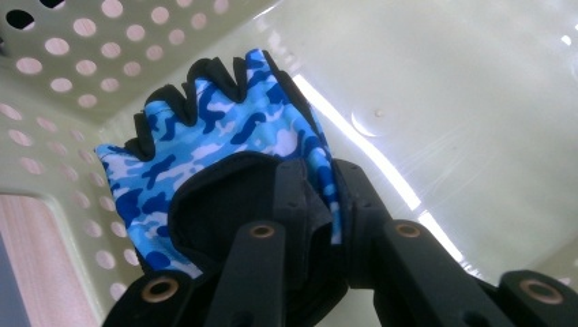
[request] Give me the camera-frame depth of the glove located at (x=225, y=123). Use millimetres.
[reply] Around 110 millimetres.
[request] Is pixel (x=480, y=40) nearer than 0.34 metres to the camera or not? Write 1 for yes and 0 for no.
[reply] 1
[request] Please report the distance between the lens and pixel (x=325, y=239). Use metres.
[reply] Around 0.078 metres.
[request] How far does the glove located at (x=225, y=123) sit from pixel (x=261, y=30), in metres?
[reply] Around 0.095 metres.
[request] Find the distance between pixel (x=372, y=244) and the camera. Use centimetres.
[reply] Around 6.8 centimetres.
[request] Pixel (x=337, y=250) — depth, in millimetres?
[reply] Around 77 millimetres.
